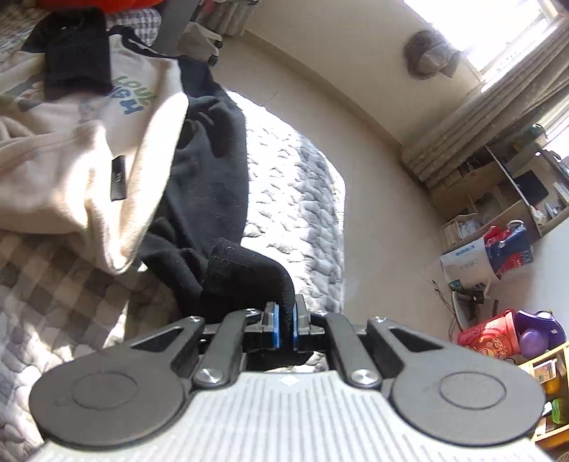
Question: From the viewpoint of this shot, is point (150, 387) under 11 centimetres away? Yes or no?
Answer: Yes

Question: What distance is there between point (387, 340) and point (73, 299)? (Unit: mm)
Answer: Approximately 166 millimetres.

